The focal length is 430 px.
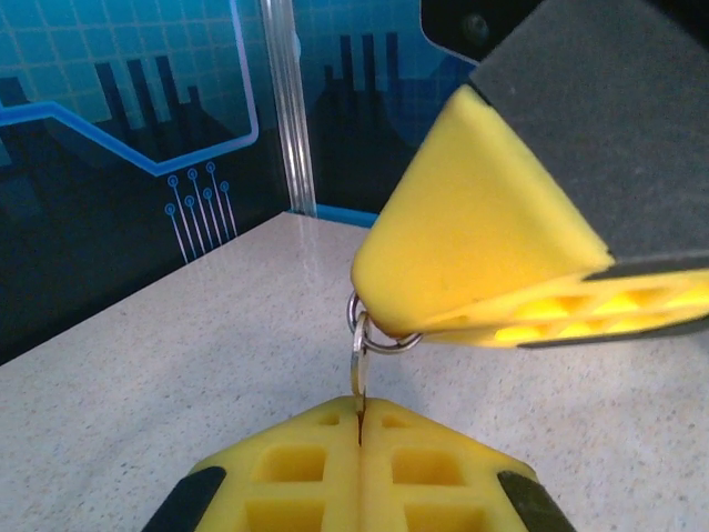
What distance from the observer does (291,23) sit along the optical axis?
725 mm

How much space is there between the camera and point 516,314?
0.226 ft

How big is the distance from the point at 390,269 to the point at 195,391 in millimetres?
419

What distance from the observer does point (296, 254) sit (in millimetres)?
683

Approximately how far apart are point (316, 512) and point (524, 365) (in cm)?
42.0

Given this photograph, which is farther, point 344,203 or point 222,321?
point 344,203

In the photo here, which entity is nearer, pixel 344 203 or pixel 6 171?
pixel 6 171

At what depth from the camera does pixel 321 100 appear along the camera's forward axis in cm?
77.5

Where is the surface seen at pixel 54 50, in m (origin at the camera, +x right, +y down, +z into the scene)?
(-0.350, -0.251, 0.498)

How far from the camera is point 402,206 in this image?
0.070 metres

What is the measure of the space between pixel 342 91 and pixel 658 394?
0.624 metres

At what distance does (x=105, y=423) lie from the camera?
405 millimetres

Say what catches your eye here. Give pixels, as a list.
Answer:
- key [358,383]

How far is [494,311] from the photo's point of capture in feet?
0.212

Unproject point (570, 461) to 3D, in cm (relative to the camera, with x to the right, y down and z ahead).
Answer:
(17.0, 15.3, 33.6)

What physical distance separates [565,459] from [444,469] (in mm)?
330

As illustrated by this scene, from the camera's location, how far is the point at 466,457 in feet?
0.219

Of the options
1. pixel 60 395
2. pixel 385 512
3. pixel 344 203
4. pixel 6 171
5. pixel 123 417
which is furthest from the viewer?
pixel 344 203
